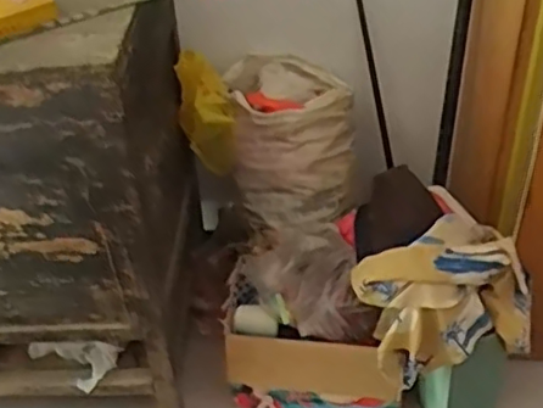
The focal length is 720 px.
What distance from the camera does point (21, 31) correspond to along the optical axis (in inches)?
49.36

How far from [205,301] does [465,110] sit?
2.708 feet

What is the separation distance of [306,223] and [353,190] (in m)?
0.165

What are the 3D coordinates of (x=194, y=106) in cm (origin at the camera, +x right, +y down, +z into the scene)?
(-17.7, -22.2, 164.9)

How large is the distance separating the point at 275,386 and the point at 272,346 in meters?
0.119

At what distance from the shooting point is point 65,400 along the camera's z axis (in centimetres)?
163.0

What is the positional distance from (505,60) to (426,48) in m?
0.664

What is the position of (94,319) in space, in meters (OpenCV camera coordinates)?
(-0.370, 0.242, 1.494)

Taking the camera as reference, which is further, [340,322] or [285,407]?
[285,407]

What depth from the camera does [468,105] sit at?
1.644 metres

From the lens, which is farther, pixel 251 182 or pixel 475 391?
pixel 251 182

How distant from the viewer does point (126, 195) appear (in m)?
1.291

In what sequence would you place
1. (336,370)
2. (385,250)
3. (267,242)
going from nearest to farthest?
(385,250)
(336,370)
(267,242)

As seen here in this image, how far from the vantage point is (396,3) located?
1.905 metres

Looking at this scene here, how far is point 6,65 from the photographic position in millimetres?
1144

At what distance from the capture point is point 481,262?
1411 mm

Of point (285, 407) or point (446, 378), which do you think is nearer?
point (446, 378)

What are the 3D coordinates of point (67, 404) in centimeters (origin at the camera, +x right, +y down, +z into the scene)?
(-46.8, 46.1, 163.7)

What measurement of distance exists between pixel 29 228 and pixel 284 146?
1.979 ft

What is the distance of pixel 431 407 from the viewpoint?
1576mm

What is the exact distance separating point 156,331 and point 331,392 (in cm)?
42.8

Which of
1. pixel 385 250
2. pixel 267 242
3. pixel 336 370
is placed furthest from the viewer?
pixel 267 242

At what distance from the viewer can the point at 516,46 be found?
134.8cm
